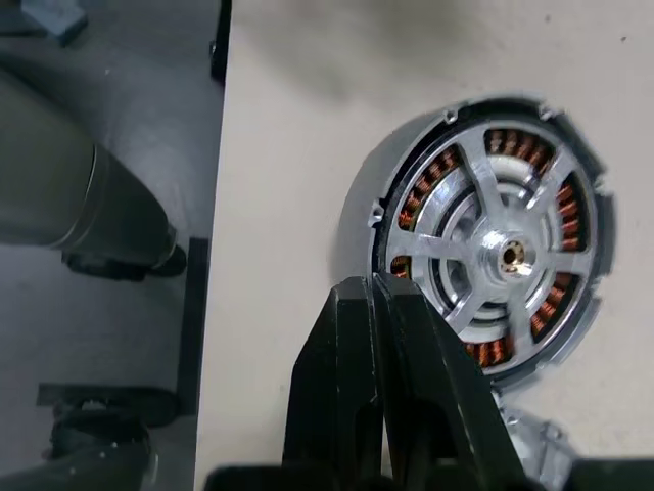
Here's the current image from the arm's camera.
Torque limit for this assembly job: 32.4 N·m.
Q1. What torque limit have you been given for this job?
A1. The torque limit for this job is 32.4 N·m.

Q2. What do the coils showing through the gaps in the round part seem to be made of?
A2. They seem to be made of copper wire.

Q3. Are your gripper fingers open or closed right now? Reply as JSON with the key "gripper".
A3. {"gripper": "closed"}

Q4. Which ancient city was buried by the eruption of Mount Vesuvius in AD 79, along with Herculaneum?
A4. Pompeii

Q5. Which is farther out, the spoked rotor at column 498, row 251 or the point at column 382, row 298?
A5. The spoked rotor at column 498, row 251.

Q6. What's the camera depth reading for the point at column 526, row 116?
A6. Roughly 127 mm.

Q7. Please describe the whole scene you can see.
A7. A round, silver spoked motor part with coppery windings sits on a pale work surface, with my black gripper fingers in front of it. Another metal part is partly hidden at the lower right. To the left, beyond the edge of the surface, there is a grey floor with a large grey-green cylindrical shape and some dark objects.

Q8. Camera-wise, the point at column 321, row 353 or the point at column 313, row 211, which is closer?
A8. The point at column 321, row 353.

